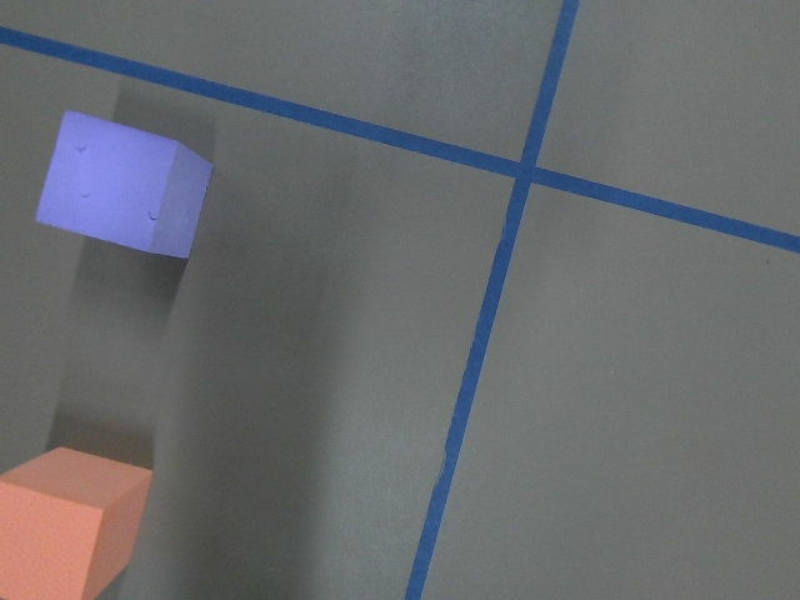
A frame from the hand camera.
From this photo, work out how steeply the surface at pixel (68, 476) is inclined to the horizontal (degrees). 88
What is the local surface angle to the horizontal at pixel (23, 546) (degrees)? 3
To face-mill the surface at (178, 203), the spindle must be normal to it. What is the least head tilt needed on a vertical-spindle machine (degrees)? 90
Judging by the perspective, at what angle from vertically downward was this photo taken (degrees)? 2
